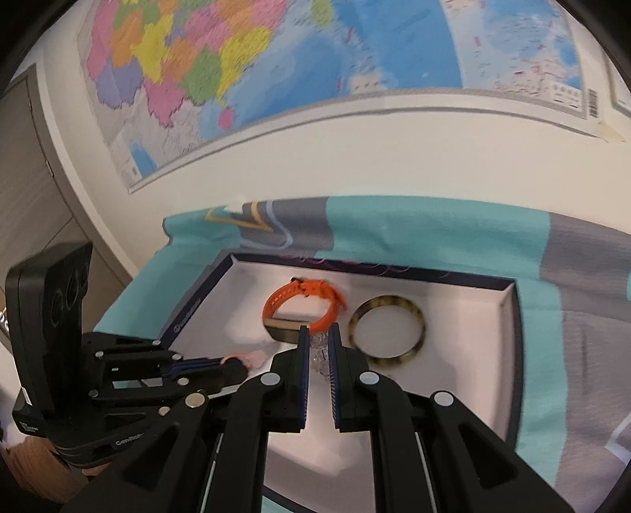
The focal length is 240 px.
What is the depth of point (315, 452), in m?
0.13
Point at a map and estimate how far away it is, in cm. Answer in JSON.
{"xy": [180, 100], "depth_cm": 24.9}
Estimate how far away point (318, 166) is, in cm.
25.9
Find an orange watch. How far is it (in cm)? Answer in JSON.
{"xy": [283, 330], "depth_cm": 18.5}
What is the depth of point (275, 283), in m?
0.26
